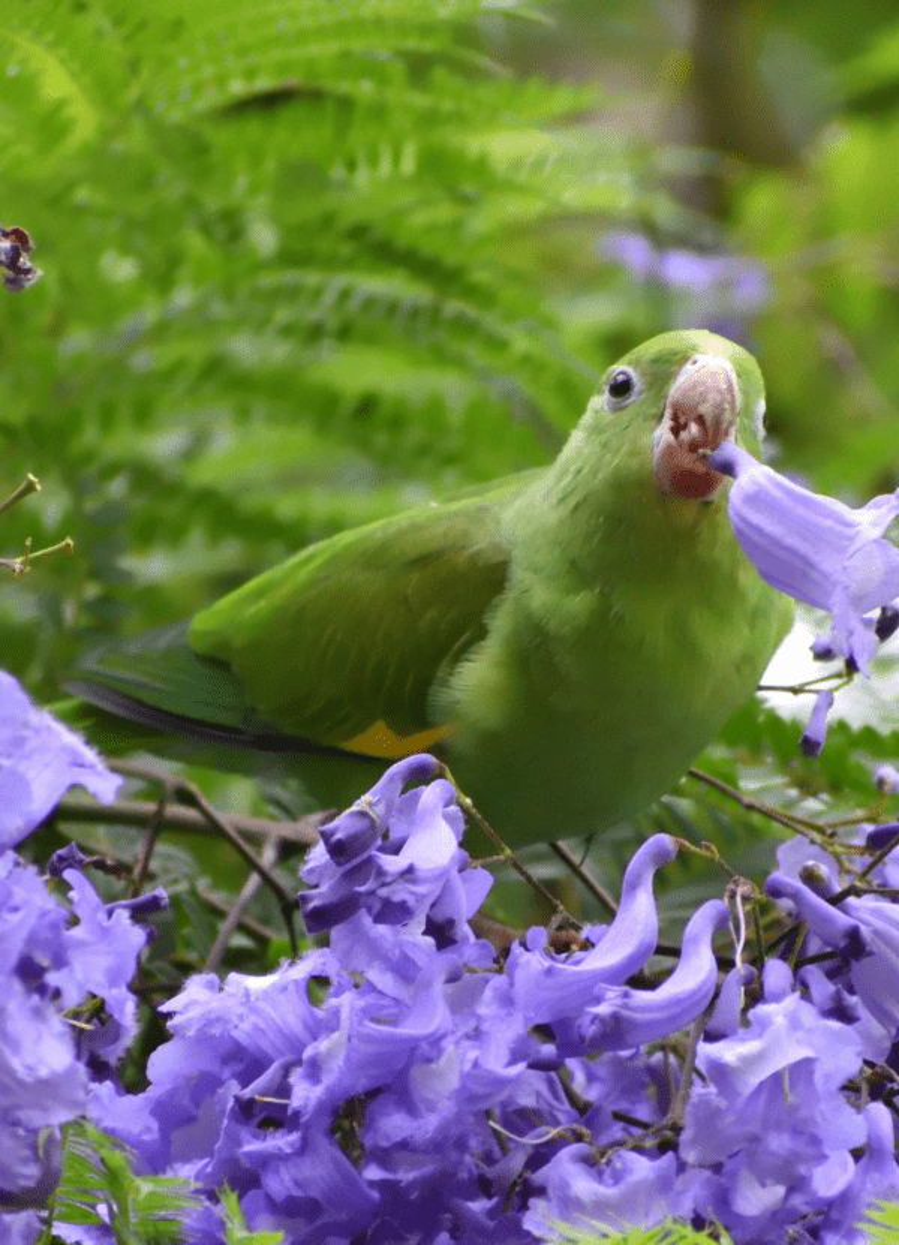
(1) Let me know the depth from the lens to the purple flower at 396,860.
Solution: 36.9cm
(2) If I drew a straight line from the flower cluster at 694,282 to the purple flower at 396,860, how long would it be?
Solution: 62.7cm
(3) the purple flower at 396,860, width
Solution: 3.0cm
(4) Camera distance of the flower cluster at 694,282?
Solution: 95.0cm
